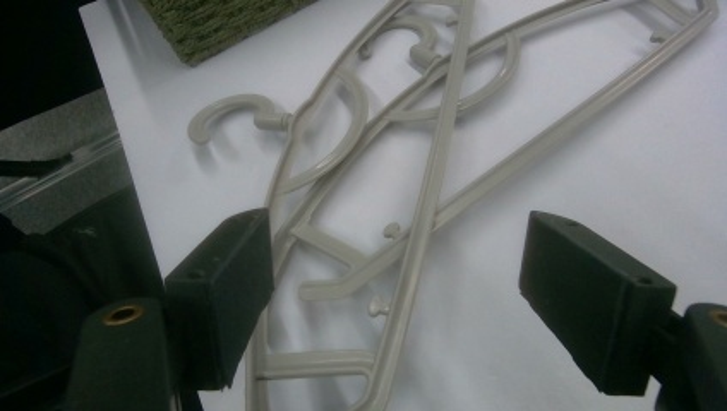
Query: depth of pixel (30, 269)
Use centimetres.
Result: Around 32.6 centimetres.
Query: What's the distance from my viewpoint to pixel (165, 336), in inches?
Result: 2.4 inches, roughly.
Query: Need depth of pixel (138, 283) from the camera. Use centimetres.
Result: I'd say 31.9 centimetres.
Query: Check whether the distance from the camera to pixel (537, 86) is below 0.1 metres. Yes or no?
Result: no
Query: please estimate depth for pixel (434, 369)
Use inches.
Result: Approximately 7.1 inches.
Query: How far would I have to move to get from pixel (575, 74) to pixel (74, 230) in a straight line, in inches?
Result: I get 18.6 inches.
